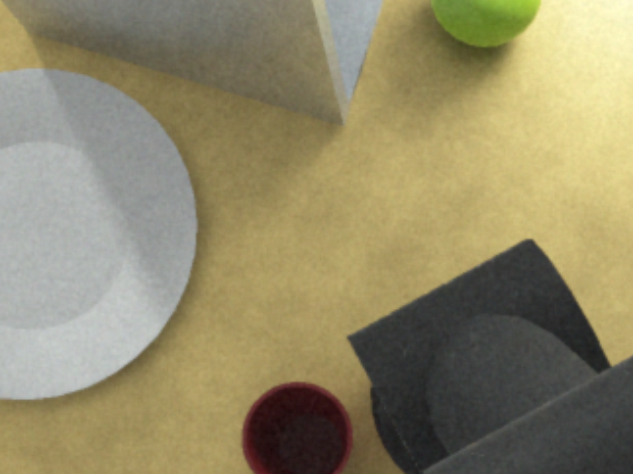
Estimate the distance from the camera to the cup at (296, 437). Answer in cm. Number only. 110.5
Estimate the distance from the camera to pixel (67, 284). Answer in cm. Number only. 113.7
Estimate the distance from the camera to pixel (20, 87). Answer in cm. Number only. 115.4
Estimate the distance from the camera to pixel (367, 404). Answer in cm. Number only. 110.9
